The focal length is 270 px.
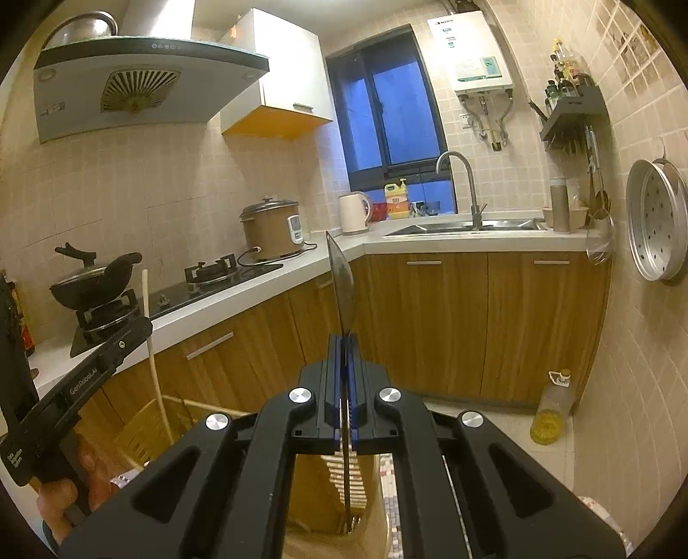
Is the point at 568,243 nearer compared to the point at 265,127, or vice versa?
the point at 568,243

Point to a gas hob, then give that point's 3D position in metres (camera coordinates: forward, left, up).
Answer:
[211,271], at (0.855, 0.467, 0.033)

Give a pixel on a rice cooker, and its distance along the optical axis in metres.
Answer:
(271, 232), 1.061 metres

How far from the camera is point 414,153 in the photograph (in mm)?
1476

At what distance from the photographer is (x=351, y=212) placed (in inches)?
58.87

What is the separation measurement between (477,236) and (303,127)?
1144 mm

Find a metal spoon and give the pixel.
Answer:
(342, 275)

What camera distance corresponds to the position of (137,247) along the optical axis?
0.837 meters

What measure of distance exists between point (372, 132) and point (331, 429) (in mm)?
1847

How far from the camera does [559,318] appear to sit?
0.740m

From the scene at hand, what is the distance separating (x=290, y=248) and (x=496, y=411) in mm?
1199

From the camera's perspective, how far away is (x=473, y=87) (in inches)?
37.77

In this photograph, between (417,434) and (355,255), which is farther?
(355,255)

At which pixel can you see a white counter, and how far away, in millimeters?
[267,279], 728 millimeters

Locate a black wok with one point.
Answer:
(93, 288)

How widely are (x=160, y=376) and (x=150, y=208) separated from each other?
77.7cm

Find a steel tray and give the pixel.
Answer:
(656,219)

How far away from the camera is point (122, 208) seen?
0.766 meters

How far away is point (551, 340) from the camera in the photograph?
2.541 ft

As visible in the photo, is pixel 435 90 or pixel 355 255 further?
pixel 435 90

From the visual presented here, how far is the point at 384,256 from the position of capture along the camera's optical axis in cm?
108.8

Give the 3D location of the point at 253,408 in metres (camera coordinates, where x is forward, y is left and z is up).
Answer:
(0.675, 0.262, -0.373)

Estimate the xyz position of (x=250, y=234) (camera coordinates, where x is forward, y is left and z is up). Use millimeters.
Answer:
(1086, 400, 200)
